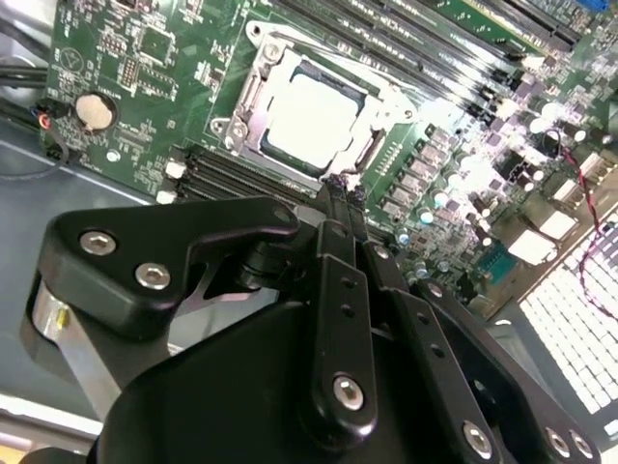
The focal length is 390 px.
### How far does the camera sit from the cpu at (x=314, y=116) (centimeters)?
Its depth is about 21.0 cm.

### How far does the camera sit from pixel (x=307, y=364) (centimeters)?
Its depth is about 6.7 cm.

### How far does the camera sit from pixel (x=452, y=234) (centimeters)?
Its depth is about 25.6 cm.

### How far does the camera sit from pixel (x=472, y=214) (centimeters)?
Its depth is about 24.7 cm.

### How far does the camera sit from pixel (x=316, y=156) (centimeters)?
Its depth is about 22.2 cm.

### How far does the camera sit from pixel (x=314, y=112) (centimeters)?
Its depth is about 20.9 cm.

